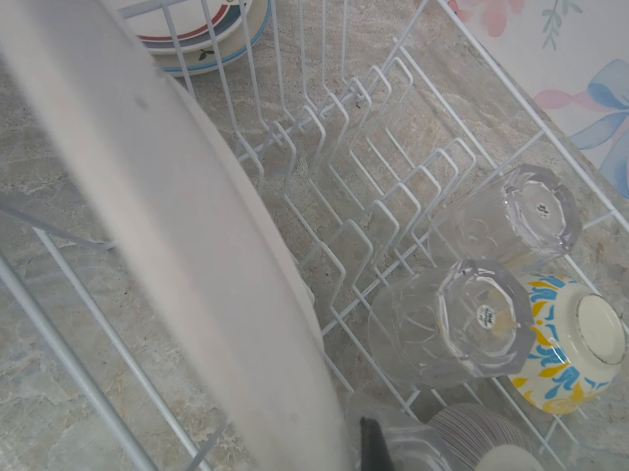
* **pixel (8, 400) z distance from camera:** 22.4 cm
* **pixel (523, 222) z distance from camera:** 22.1 cm
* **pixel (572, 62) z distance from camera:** 41.0 cm
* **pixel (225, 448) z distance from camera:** 23.7 cm
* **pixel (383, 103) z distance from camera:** 37.8 cm
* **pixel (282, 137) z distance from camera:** 33.2 cm
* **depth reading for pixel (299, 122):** 33.7 cm
